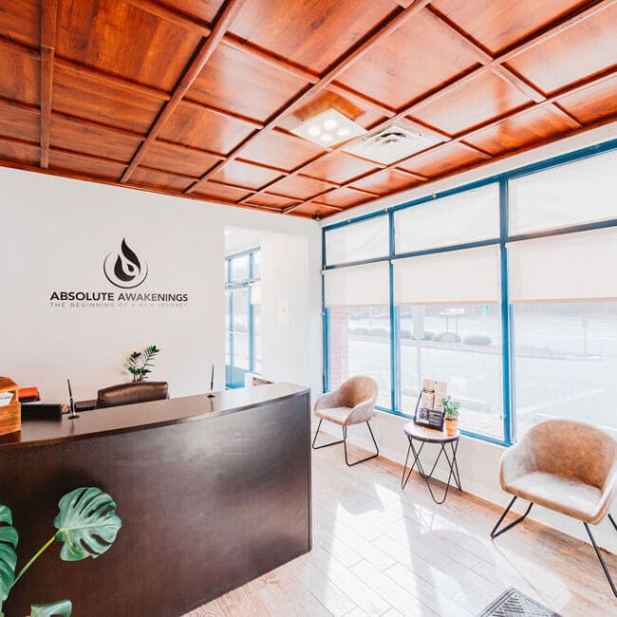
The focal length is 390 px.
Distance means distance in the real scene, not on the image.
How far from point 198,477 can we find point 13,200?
10.4ft

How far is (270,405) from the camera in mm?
2586

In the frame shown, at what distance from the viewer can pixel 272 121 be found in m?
2.73

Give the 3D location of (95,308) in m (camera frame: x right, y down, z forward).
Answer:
(-2.17, 0.00, 3.98)

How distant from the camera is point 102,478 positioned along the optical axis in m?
1.95

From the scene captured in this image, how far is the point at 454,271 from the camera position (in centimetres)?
392

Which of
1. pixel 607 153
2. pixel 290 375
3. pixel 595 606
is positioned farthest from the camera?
pixel 290 375

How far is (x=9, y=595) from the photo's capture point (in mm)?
1771

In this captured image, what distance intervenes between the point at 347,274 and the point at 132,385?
121 inches

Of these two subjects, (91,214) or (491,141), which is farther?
(91,214)

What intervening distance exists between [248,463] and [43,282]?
2.76 metres

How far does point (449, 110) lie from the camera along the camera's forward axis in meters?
2.64

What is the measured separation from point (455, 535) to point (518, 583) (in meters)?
0.57

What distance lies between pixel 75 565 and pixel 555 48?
3533 mm

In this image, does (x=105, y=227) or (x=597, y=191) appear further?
(x=105, y=227)

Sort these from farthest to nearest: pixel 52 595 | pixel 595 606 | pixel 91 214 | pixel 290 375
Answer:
pixel 290 375, pixel 91 214, pixel 595 606, pixel 52 595

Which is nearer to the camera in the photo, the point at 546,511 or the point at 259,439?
the point at 259,439

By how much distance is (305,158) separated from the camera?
342 centimetres

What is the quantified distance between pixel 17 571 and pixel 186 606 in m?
0.93

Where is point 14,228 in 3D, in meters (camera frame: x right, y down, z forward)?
(-2.70, -0.74, 3.60)

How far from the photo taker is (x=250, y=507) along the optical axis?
248 cm

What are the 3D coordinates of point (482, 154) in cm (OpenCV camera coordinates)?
(154, -136, 345)

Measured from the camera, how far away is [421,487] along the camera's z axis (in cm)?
385
